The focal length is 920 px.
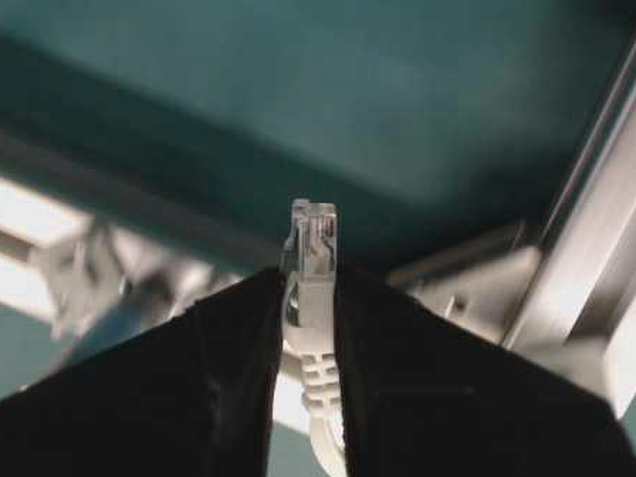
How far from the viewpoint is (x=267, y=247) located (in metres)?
0.240

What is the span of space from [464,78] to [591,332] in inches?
2.58

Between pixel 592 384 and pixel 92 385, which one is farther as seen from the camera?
pixel 592 384

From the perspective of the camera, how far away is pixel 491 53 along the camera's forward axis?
0.215 meters

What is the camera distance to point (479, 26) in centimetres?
21.4

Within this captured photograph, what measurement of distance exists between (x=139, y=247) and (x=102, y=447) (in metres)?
0.144

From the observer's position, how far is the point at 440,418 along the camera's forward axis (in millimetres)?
83

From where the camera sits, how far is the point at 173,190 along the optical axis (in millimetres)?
246

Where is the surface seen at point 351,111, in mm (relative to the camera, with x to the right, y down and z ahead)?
(8, -31, 228)

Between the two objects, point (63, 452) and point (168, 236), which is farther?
point (168, 236)

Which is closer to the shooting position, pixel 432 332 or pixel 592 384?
pixel 432 332

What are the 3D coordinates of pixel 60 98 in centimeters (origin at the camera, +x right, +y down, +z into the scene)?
(-6.9, -3.7, 24.7)

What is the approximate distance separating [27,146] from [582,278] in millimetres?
144

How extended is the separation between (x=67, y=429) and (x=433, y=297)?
0.468ft

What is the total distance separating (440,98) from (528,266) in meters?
0.045

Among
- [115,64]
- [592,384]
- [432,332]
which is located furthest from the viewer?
[115,64]

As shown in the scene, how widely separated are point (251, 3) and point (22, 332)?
0.397ft

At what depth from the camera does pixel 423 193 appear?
0.754ft

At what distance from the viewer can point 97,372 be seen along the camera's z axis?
0.092m

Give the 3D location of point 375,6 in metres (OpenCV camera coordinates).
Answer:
(0.014, -0.055, 0.219)

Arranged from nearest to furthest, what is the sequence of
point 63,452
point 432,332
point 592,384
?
1. point 63,452
2. point 432,332
3. point 592,384

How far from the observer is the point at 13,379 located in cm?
28.0

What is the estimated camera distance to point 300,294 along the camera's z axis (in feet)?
0.507
